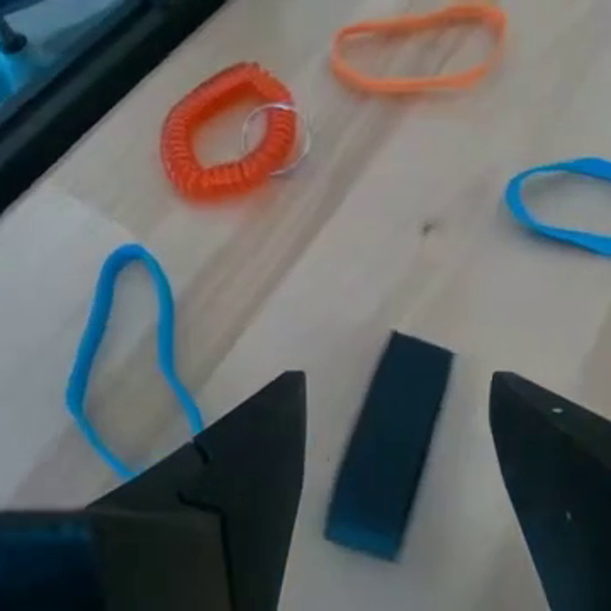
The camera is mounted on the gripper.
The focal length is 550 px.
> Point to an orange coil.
(229, 126)
